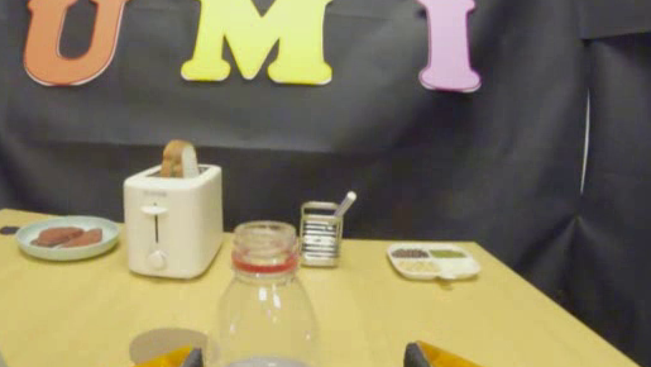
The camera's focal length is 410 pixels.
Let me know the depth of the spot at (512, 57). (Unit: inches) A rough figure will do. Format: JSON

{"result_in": 37}

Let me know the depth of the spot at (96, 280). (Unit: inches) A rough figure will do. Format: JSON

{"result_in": 19}

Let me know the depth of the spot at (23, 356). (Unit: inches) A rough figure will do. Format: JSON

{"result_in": 12}

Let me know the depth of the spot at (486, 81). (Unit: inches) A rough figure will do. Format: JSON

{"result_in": 37}

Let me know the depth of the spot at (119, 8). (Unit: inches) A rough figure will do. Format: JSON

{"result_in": 34}

